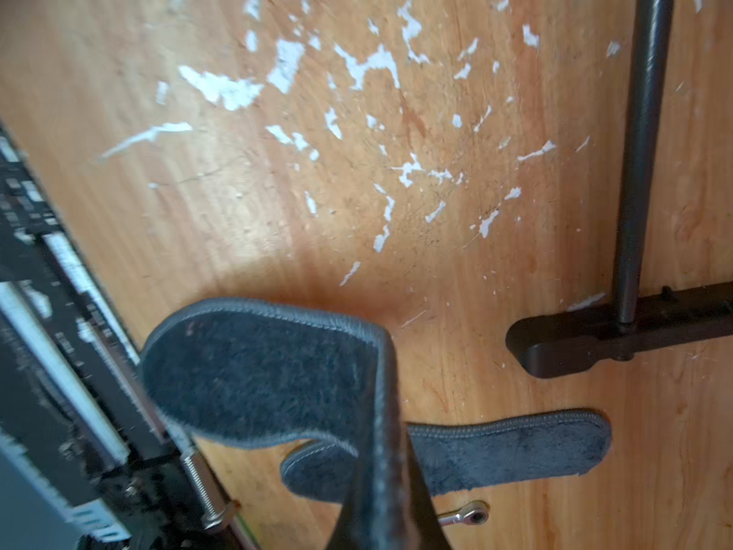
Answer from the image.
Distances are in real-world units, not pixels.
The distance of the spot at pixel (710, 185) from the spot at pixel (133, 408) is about 40.4 cm.
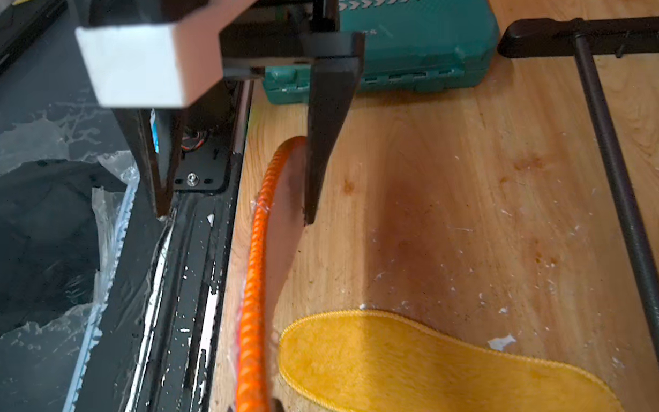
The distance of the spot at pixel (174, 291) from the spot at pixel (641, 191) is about 42.5 cm.
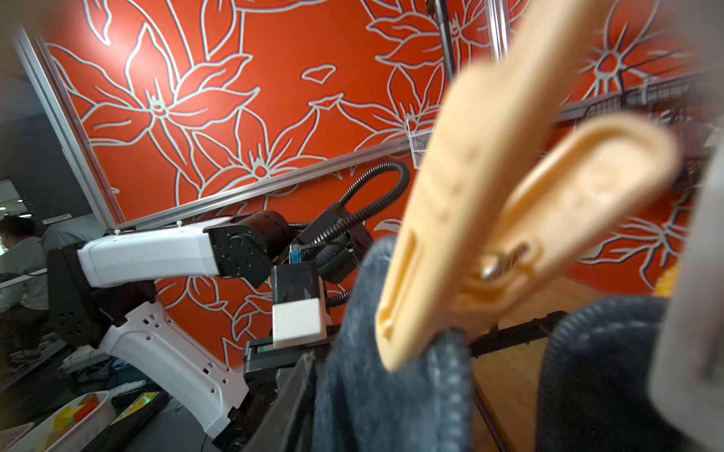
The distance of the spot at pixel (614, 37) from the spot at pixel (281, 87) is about 65.5 cm.
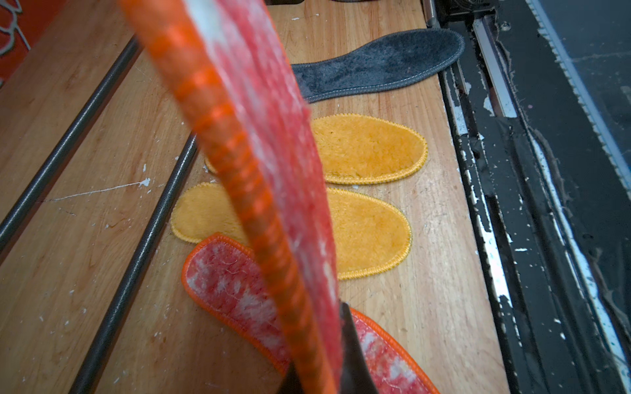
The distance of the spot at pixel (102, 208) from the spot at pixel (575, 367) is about 45.0 cm.
